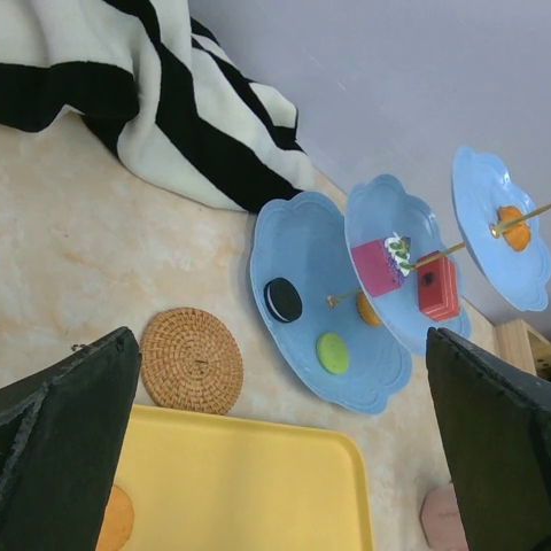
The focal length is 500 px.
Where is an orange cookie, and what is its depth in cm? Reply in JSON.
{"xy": [119, 511], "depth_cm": 31.2}
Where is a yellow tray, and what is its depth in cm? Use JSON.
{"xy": [241, 484], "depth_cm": 39.0}
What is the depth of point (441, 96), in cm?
60.8
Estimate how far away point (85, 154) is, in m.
0.419
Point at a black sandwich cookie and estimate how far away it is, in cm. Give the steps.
Position in the image: (285, 304)
Edge pixels: (270, 281), (295, 319)
Apparent size = √((295 - 270)² + (319 - 281)²) = 45 px
Real size ≈ 4.7 cm
Depth = focal length · real size / apparent size = 500 · 4.7 / 45 = 52.2 cm
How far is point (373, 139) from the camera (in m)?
0.666
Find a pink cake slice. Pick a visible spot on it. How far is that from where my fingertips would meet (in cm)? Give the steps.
Where the fingertips would meet: at (281, 339), depth ≈ 14.9 cm
Pink cake slice: at (440, 307), depth ≈ 49.6 cm
Forward = object depth - fingertip depth = 49.6 - 14.9 = 34.7 cm
Right of the fingertips ≈ 15.9 cm
Down from the fingertips ≈ 1.2 cm
Distance = √(forward² + right² + down²) = √(34.7² + 15.9² + 1.2²) = 38.2 cm
